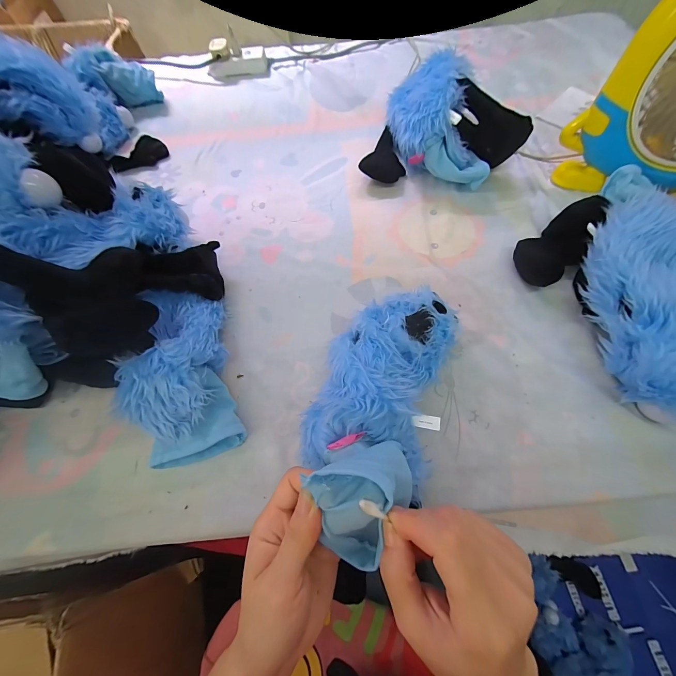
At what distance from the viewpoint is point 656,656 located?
0.760 metres

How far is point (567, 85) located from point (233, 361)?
2.621ft

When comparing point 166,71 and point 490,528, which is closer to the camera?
point 490,528

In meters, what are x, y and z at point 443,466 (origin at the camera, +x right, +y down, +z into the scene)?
(0.103, 0.126, 0.282)

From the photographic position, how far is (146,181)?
1.630ft

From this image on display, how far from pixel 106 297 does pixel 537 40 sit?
1.012 m

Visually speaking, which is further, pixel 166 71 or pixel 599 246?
pixel 166 71

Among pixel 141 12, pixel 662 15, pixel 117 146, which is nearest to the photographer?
pixel 662 15

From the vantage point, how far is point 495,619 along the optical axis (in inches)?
5.03

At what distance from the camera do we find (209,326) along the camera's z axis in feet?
1.003

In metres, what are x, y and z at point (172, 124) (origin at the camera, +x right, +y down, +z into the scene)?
(-0.334, -0.429, 0.581)

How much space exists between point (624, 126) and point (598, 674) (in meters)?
1.116

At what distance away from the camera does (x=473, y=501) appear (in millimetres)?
269

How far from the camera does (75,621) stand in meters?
0.317

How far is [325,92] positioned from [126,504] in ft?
2.524

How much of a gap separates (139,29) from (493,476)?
2373 mm

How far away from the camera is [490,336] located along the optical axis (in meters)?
0.338

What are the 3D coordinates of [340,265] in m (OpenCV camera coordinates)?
(0.003, -0.100, 0.398)

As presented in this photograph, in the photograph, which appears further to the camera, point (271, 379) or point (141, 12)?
point (141, 12)

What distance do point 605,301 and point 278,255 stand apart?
388 millimetres

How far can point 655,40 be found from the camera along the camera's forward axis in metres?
0.313

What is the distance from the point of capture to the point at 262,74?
0.645m

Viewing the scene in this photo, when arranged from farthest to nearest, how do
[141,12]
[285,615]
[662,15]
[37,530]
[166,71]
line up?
1. [141,12]
2. [166,71]
3. [662,15]
4. [37,530]
5. [285,615]
